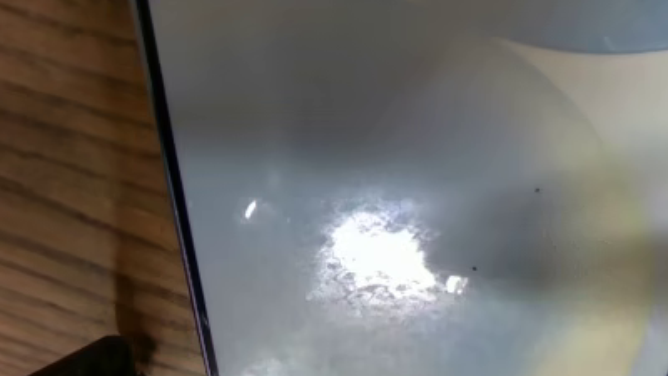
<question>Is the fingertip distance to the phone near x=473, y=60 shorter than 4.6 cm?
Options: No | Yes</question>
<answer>No</answer>
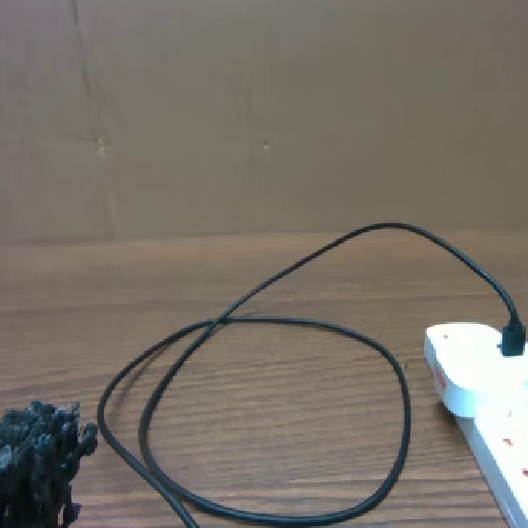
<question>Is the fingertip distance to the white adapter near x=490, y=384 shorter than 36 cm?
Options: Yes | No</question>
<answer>Yes</answer>
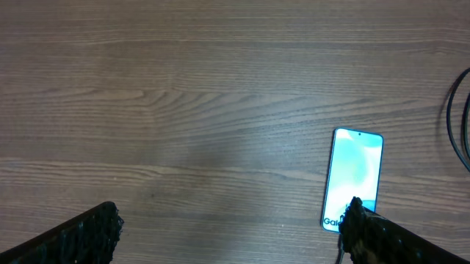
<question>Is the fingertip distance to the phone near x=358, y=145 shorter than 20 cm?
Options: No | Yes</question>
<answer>No</answer>
